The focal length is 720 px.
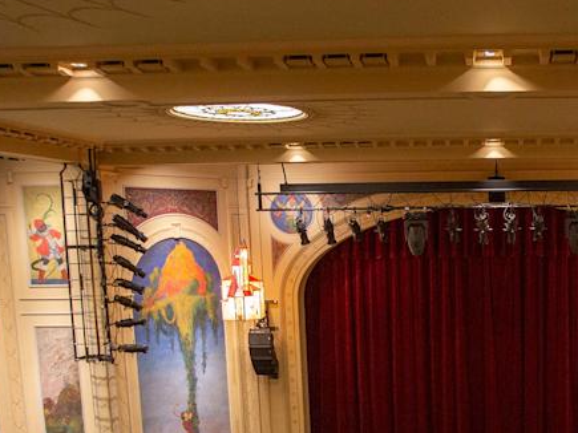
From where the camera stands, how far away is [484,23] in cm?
488

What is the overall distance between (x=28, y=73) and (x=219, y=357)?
23.1 ft

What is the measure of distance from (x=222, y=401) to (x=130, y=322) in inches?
105

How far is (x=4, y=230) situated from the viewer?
11.9 meters

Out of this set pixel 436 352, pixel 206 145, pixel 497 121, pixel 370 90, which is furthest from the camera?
pixel 436 352

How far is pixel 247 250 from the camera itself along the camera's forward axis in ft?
42.2

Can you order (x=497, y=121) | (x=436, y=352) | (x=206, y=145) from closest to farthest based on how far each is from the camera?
(x=497, y=121)
(x=206, y=145)
(x=436, y=352)

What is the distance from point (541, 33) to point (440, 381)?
9.55 m

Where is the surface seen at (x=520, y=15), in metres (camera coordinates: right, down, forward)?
(1.49, -1.29, 4.66)

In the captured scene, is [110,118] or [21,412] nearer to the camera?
[110,118]

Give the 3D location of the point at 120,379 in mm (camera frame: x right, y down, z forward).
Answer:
(-2470, 2556, 11857)

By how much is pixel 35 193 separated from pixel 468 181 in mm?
6314

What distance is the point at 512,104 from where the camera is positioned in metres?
7.15

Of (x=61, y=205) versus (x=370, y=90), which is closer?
(x=370, y=90)

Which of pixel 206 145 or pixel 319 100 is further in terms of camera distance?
pixel 206 145

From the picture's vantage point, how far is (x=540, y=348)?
42.1ft

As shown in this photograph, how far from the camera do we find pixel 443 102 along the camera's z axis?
7.10 meters

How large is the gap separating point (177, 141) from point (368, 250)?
4130 millimetres

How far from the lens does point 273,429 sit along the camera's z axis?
13249 millimetres

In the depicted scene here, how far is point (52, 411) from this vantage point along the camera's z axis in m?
11.9

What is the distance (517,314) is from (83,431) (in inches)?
297

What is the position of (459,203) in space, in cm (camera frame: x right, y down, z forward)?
(278, -22, 1169)

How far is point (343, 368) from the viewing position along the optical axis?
45.3 ft
